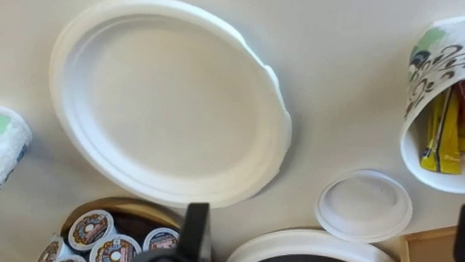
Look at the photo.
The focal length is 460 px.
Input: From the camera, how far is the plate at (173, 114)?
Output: about 436 mm
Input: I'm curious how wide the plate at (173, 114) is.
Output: about 221 mm
